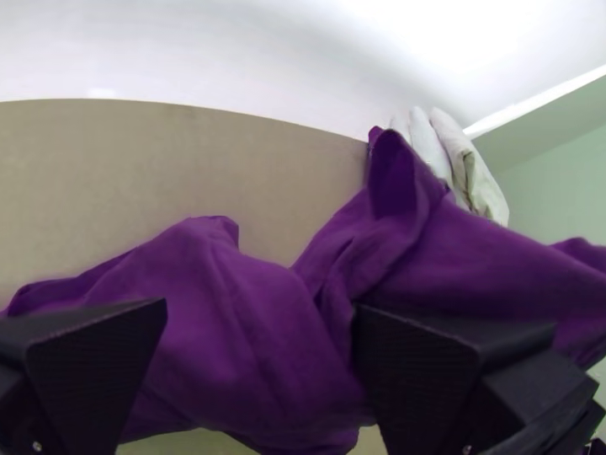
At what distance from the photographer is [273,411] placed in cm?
8.5

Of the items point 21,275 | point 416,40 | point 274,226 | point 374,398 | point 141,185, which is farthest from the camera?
point 416,40

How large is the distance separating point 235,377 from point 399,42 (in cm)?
51.0

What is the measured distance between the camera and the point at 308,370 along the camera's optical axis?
0.088 metres

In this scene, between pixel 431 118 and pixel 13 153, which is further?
pixel 431 118

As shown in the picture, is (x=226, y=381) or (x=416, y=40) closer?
(x=226, y=381)

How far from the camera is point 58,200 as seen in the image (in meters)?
0.193

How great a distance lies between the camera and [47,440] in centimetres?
2.9

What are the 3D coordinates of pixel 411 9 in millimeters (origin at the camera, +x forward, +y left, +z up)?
(318, -179, 316)

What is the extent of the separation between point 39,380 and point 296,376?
2.96 inches

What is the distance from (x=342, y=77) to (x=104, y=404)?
1.764 feet

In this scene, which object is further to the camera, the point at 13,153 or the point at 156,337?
the point at 13,153

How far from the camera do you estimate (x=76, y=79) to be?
0.235m

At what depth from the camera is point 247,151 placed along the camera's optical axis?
34.7 centimetres

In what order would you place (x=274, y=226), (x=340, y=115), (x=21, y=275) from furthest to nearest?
(x=340, y=115)
(x=274, y=226)
(x=21, y=275)

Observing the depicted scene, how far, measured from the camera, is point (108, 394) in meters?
0.055

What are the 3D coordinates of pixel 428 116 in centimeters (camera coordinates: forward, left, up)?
(44.9, -22.6, 19.0)

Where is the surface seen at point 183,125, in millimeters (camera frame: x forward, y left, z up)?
(299, 133, 120)

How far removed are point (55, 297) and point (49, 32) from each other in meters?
0.304

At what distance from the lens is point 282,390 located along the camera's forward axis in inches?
3.33

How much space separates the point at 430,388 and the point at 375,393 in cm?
2.7

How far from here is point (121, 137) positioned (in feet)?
0.813

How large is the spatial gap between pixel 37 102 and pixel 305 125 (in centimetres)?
37.2
